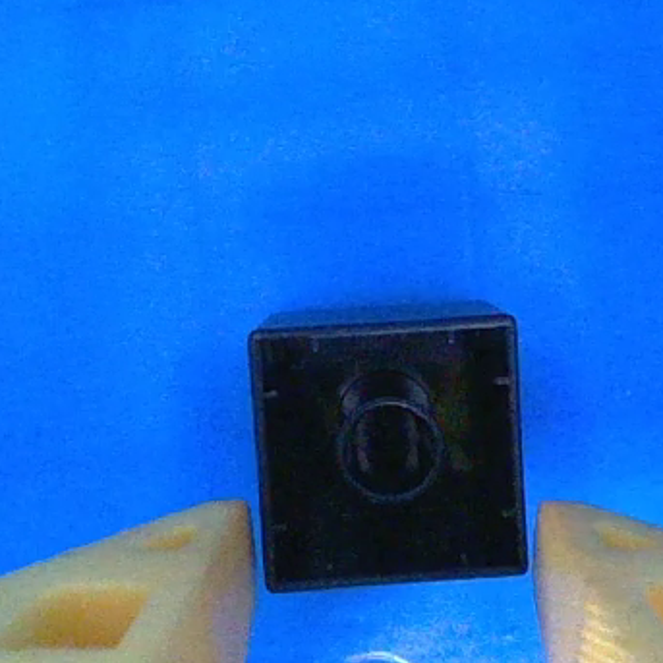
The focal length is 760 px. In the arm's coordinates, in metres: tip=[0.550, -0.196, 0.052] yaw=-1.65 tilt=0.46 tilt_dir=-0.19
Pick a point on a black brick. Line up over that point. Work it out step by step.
Black brick: pixel (387, 447)
Where the gripper would land: (393, 541)
Offset right in the picture ≈ -0.001 m
Offset up in the picture ≈ 0.012 m
Picture right, in the arm's axes = (cos(yaw), sin(yaw)) = (cos(-1.65), sin(-1.65)) = (-0.079, -0.997)
Picture up, in the arm's axes = (-sin(yaw), cos(yaw)) = (0.997, -0.079)
Move = offset right × picture right + offset up × picture up = -0.001 × (-0.079, -0.997) + 0.012 × (0.997, -0.079) = (0.012, 0.000) m
Goal = tip + move = (0.550, -0.196) + (0.012, 0.000) = (0.562, -0.196) m
Distance to move = √(0.012² + 0.000²) = 0.012 m
Lined up already (within 0.02 m)? 0.012 < 0.02, so yes
